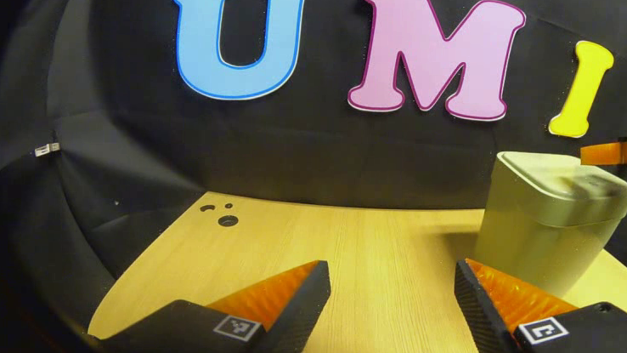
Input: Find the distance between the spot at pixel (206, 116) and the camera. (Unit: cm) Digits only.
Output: 57.1
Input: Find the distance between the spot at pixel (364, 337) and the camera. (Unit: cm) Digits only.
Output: 35.4
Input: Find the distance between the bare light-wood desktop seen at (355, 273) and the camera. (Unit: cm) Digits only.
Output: 49.6
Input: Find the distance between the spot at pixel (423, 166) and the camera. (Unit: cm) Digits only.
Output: 58.1
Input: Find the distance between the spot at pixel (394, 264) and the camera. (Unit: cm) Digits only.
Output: 50.9
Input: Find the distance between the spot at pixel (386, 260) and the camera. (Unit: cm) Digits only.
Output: 52.3
